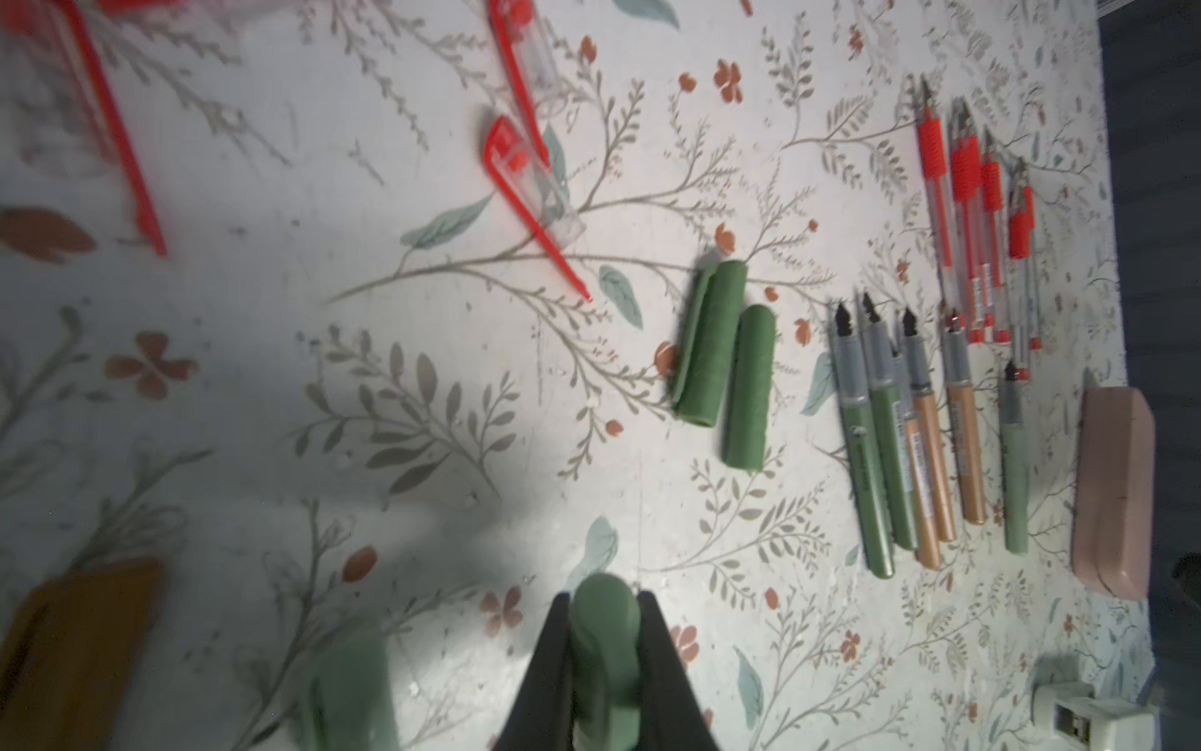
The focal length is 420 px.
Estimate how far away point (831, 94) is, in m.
0.203
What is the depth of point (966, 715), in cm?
25.0
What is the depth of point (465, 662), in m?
0.109
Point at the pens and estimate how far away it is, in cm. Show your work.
Location: (871, 480)
Endpoints: (839, 305), (882, 578)
Span in pixels = sqrt((882 - 839)^2 + (578 - 305)^2) = 276 px
True span ≈ 12.2 cm
Distance from the camera = focal length * true span / span in pixels = 420 * 12.2 / 276 = 18.6 cm
